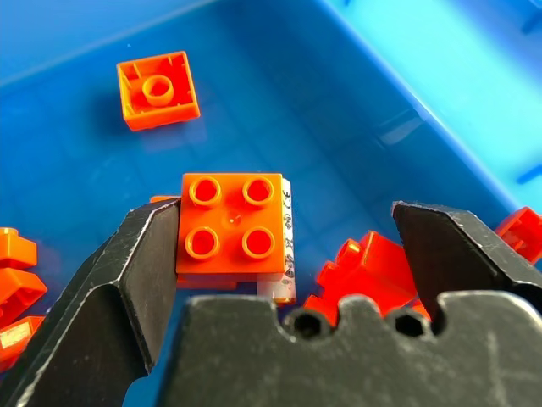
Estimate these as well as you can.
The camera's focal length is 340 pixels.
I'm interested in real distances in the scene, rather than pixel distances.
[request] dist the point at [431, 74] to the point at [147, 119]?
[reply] roughly 129 mm
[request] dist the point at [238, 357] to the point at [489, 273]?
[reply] roughly 51 mm
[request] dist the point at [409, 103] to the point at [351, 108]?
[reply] roughly 27 mm
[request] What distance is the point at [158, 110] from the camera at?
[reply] roughly 139 mm
